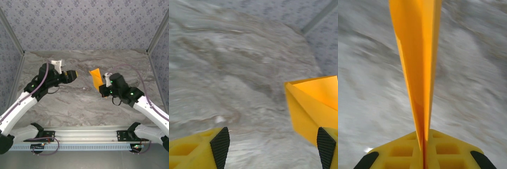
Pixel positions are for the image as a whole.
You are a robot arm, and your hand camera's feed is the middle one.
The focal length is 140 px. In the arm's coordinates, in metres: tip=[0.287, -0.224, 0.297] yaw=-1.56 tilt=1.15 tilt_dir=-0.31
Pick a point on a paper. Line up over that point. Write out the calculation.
Paper: pixel (315, 103)
Spot straight below the gripper: (192, 163)
Gap right in the image: about 0.113 m
Gap up in the image: about 0.074 m
Image right, in the arm's axes = (cos(yaw), sin(yaw)) = (cos(-1.56), sin(-1.56)) = (0.011, -1.000)
Image up, in the arm's axes = (-sin(yaw), cos(yaw)) = (1.000, 0.011)
Move = gap right * image right + gap up * image up = 0.113 * (0.011, -1.000) + 0.074 * (1.000, 0.011) = (0.075, -0.112) m
Goal = tip + move = (0.287, -0.224) + (0.075, -0.112) = (0.362, -0.336) m
Length of the move = sqrt(0.075^2 + (-0.112)^2) = 0.135 m
Already lined up (within 0.02 m)? 0.135 >= 0.02, so no
